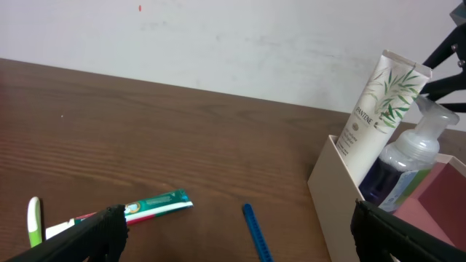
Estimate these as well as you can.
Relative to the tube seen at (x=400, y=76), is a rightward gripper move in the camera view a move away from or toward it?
Toward

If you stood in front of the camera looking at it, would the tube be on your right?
No

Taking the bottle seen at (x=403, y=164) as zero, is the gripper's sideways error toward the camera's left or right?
Left

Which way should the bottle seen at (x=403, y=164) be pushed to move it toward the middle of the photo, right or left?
Left

